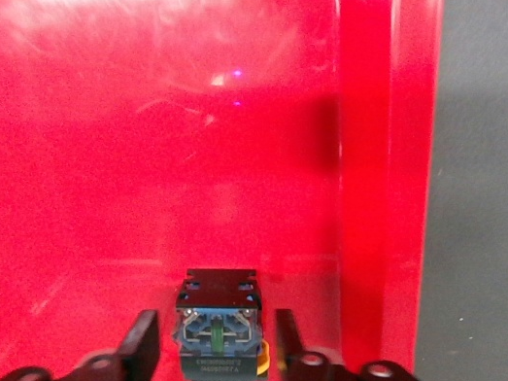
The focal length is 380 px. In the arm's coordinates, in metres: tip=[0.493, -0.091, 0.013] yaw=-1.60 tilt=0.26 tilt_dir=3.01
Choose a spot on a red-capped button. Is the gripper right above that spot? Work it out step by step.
Red-capped button: pixel (220, 306)
Where the gripper would land: (217, 345)
Error right in the picture: about 0.002 m
Error up in the picture: about 0.025 m
Picture right, in the arm's axes = (cos(yaw), sin(yaw)) = (cos(-1.60), sin(-1.60)) = (-0.029, -1.000)
Picture up, in the arm's axes = (-sin(yaw), cos(yaw)) = (1.000, -0.029)
Move = error right * picture right + error up * picture up = 0.002 * (-0.029, -1.000) + 0.025 * (1.000, -0.029) = (0.025, -0.003) m
Goal = tip + move = (0.493, -0.091) + (0.025, -0.003) = (0.518, -0.094) m
Distance to move = sqrt(0.025^2 + (-0.003)^2) = 0.025 m
Lined up (within 0.02 m)? 0.025 >= 0.02, so no
